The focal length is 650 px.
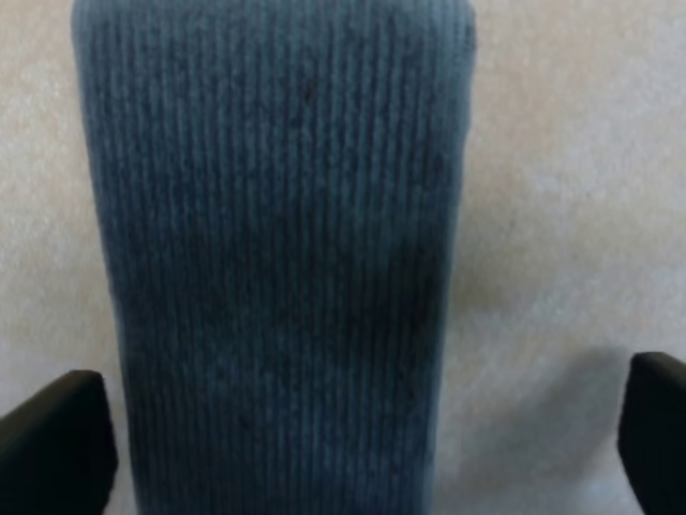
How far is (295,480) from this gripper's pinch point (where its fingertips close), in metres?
0.020

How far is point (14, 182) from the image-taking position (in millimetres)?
124

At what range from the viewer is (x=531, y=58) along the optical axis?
108mm

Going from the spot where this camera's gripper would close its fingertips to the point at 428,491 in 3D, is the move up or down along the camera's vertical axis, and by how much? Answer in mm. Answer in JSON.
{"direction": "down", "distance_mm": 20}

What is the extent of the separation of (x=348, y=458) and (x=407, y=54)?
0.073 meters

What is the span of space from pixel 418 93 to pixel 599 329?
5.7 cm

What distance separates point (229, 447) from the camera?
125 mm

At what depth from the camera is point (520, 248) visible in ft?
0.394

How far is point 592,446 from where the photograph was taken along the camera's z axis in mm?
134

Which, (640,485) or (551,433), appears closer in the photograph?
(640,485)

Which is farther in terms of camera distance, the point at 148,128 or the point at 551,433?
the point at 551,433

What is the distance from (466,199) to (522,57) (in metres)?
0.025

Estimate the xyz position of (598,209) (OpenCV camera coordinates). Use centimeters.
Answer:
(4.5, -0.9, 11.6)

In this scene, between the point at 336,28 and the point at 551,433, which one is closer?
the point at 336,28

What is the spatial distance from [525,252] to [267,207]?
48 mm

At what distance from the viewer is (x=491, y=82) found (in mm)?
110

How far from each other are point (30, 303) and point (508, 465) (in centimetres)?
10.3

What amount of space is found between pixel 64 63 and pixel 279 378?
0.067 metres

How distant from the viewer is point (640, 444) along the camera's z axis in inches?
4.45

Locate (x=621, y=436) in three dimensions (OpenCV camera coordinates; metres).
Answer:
(0.051, 0.033, 0.121)

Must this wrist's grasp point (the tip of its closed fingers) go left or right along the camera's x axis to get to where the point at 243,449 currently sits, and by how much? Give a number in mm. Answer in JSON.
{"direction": "left", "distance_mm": 23}

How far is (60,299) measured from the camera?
132 millimetres

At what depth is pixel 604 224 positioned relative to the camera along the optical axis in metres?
0.117

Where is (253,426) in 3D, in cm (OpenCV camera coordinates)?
(-1.7, 3.1, 12.3)

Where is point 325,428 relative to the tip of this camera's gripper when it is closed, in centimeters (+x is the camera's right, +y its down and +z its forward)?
(-0.8, 0.4, 0.2)
